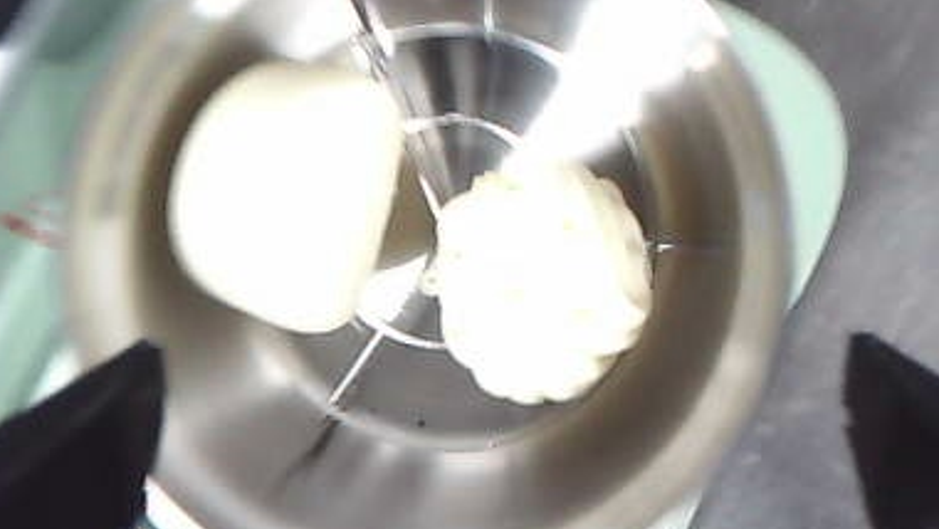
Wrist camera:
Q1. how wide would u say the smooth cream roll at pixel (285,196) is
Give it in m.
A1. I'd say 0.051 m.

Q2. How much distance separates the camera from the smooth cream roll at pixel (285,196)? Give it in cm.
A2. Close to 25.5 cm.

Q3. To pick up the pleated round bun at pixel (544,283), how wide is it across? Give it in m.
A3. About 0.049 m.

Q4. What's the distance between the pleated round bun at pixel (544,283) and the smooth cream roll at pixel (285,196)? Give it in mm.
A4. My estimate is 62 mm.

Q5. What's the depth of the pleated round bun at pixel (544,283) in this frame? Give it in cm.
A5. Close to 25.0 cm.

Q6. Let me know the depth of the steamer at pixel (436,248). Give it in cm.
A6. Approximately 28.0 cm.

